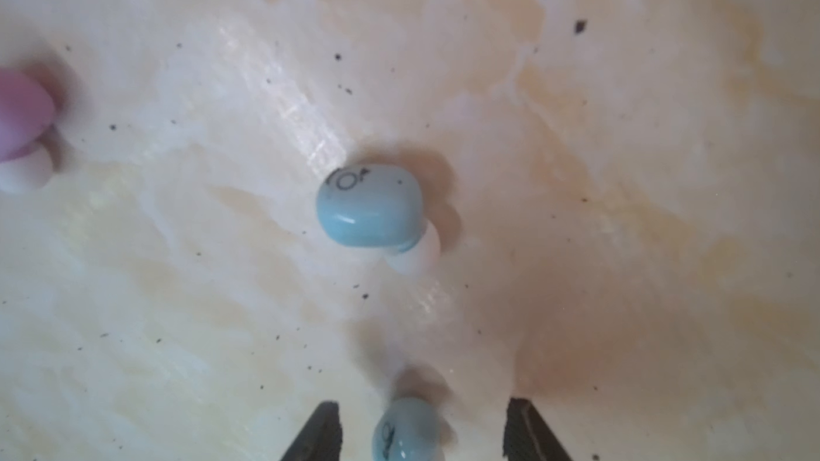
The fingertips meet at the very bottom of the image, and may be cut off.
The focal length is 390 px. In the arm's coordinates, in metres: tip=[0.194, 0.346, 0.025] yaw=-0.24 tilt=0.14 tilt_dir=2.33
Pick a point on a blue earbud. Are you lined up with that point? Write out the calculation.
Blue earbud: pixel (404, 441)
Spot straight below the gripper: (427, 381)
Offset right in the image ≈ -0.005 m
Offset up in the image ≈ -0.008 m
Image right, in the arm's axes = (cos(yaw), sin(yaw)) = (cos(-0.24), sin(-0.24)) = (0.971, -0.238)
Image up, in the arm's axes = (-sin(yaw), cos(yaw)) = (0.238, 0.971)
Move = offset right × image right + offset up × image up = -0.005 × (0.971, -0.238) + (-0.008) × (0.238, 0.971) = (-0.007, -0.007) m
Goal = tip + move = (0.194, 0.346) + (-0.007, -0.007) = (0.187, 0.339) m
Length of the move = √((-0.007)² + (-0.007)²) = 0.010 m
Lined up (within 0.02 m)? 0.010 < 0.02, so yes
